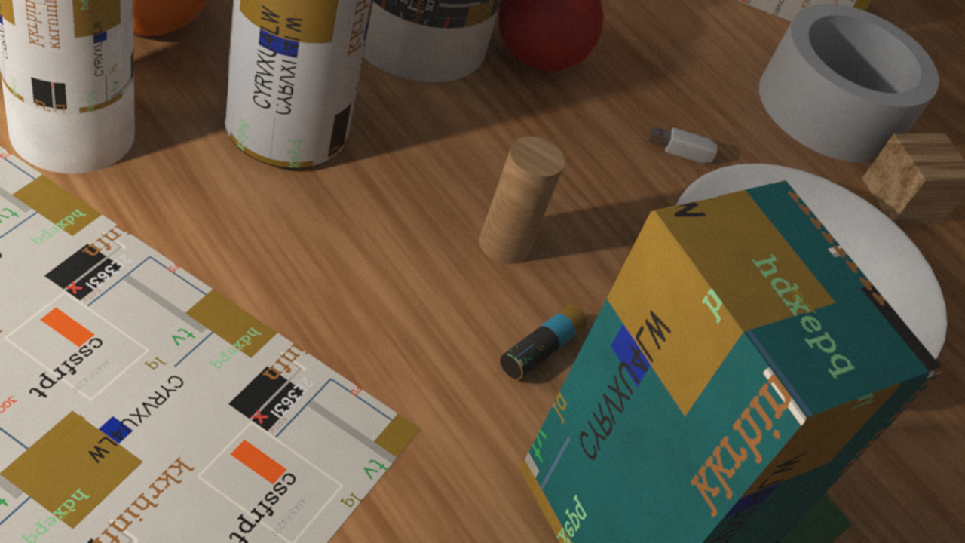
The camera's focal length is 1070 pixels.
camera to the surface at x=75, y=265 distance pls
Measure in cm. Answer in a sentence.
The depth is 49.6 cm.
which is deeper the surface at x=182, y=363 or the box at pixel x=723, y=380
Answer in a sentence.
The surface at x=182, y=363 is the more distant one.
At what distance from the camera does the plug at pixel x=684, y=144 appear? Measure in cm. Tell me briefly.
Close to 63.9 cm.
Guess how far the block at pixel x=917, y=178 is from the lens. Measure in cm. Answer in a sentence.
It's 63.0 cm away.
